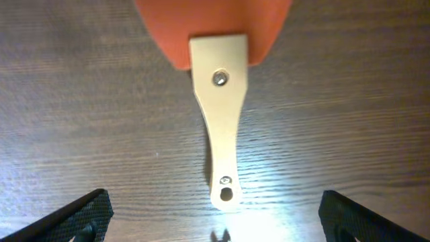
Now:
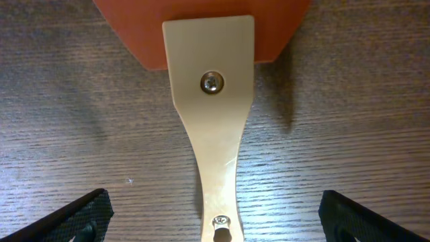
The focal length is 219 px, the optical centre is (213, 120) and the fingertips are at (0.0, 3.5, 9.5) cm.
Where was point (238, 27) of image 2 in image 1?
[237, 42]
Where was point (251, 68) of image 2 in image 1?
[246, 68]
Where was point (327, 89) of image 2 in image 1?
[296, 83]
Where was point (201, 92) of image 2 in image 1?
[213, 84]
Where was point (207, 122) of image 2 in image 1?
[217, 105]
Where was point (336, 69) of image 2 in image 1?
[301, 70]
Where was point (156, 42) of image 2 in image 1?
[184, 51]
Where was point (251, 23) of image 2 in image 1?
[245, 39]
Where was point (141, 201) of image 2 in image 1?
[164, 170]
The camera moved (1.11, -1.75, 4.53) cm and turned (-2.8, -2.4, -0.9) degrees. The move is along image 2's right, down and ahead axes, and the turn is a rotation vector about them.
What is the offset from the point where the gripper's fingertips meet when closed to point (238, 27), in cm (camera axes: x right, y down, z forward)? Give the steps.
Match in image 1: (237, 42)
Lens distortion: small
Without the rotation = (237, 42) rotated by (2.8, 2.4, 0.9) degrees = (248, 30)
Disparity in x = 248 - 238 = 10 px
Pixels from centre = 248 - 213 = 35 px
Depth = (focal length × move right - pixels from centre × move ahead) / disparity = (219 × 1.11 - 35 × 4.53) / 10 = (243.09 - 158.55) / 10 = 84.54 / 10 = 8.5 cm
Right of the camera = (x - centre x) × depth / focal length = (238 - 213) × 8.5 / 219 = 1.0 cm
Down from the camera = (y - centre y) × depth / focal length = (27 - 120) × 8.5 / 219 = -3.6 cm
From the fingertips = (right, down, depth) - fingertips = (1.0, -3.6, 8.5) - (0.0, 3.5, 9.5) = (1.0, -7.1, -1.0) cm
Would closing now pinch that exact spot? no
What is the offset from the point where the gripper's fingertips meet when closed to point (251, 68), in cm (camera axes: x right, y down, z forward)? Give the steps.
Match in image 1: (246, 68)
Lens distortion: small
Without the rotation = (246, 68) rotated by (2.8, 2.4, 0.9) degrees = (257, 57)
Disparity in y = 57 - 68 = -11 px
Pixels from centre = 57 - 120 = -63 px
Depth = (focal length × move down - pixels from centre × move ahead) / disparity = (219 × (-1.75) - (-63) × 4.53) / (-11) = (-383.25 - (-285.39)) / (-11) = -97.86 / (-11) = 8.9 cm
Right of the camera = (x - centre x) × depth / focal length = (251 - 213) × 8.9 / 219 = 1.5 cm
Down from the camera = (y - centre y) × depth / focal length = (68 - 120) × 8.9 / 219 = -2.1 cm
From the fingertips = (right, down, depth) - fingertips = (1.5, -2.1, 8.9) - (0.0, 3.5, 9.5) = (1.5, -5.6, -0.6) cm
Would closing now pinch that exact spot? no
